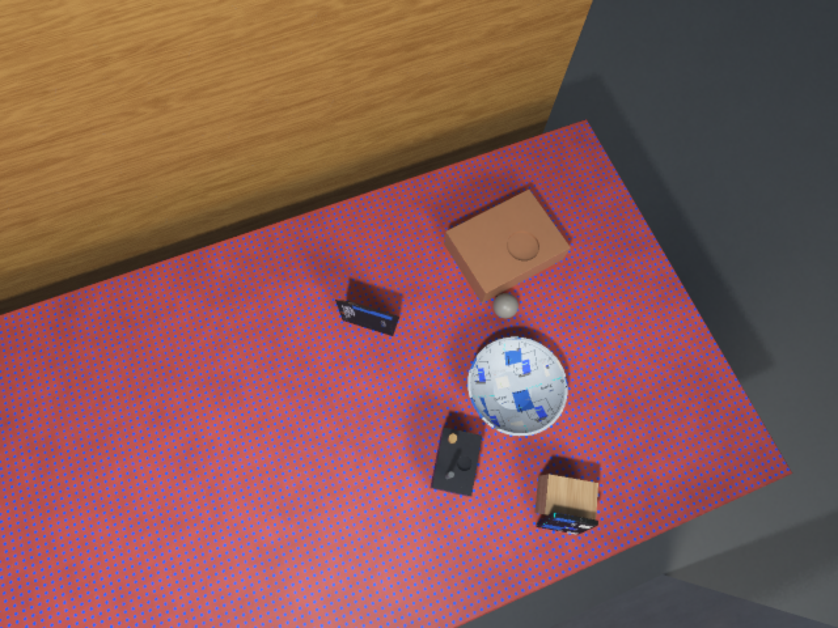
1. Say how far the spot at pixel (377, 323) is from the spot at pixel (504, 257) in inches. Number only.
9
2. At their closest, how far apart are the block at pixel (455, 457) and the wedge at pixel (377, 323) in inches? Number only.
6
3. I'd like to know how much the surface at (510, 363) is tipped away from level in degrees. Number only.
40
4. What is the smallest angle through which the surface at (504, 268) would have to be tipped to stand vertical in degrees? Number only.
90
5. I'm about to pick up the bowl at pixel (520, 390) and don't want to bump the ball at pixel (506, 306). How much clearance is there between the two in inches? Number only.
2
